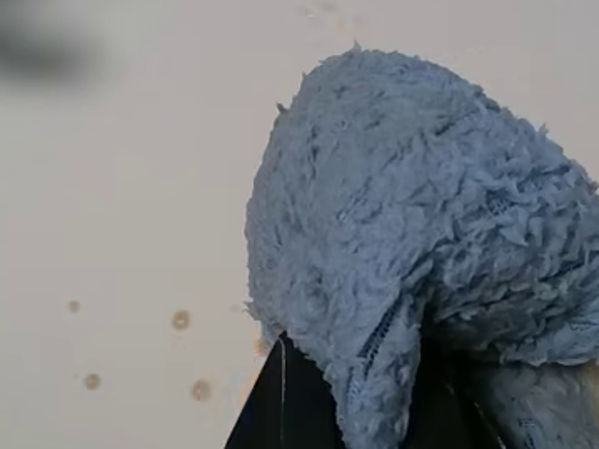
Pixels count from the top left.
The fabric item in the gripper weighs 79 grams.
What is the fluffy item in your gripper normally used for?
It's normally used for wiping and cleaning surfaces.
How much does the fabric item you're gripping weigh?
It weighs 79 grams.
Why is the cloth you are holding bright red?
The cloth isn't red; it's a greyish blue.
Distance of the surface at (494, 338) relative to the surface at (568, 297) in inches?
0.5 in
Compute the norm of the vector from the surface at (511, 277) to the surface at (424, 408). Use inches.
0.9 in
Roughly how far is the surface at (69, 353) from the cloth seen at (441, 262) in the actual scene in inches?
4.5 in
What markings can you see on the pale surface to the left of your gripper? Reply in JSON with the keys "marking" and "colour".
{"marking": "small round spots", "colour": "brownish"}
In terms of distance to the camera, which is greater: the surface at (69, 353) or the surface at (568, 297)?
the surface at (69, 353)
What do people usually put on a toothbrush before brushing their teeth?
Toothpaste
